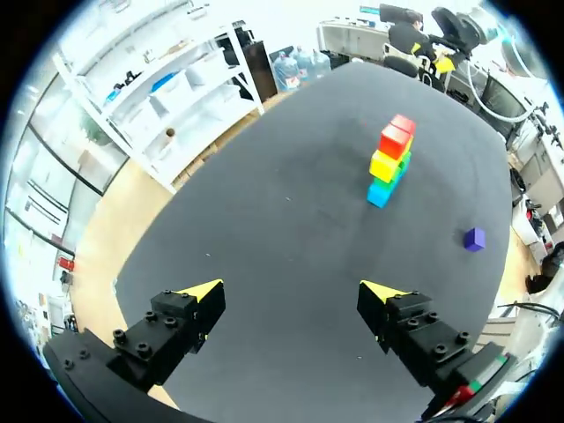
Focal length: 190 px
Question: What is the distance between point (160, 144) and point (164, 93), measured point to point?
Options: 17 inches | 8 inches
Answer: 17 inches

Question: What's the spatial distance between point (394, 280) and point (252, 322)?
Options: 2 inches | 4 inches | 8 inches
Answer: 8 inches

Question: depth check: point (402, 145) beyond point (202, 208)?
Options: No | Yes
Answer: No

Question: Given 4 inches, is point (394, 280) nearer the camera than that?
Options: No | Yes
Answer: No

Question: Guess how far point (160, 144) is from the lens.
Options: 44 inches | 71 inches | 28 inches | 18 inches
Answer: 44 inches

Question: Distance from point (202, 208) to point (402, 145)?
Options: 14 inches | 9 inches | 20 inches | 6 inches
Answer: 14 inches

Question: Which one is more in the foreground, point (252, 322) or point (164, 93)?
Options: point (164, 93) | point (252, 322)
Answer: point (252, 322)

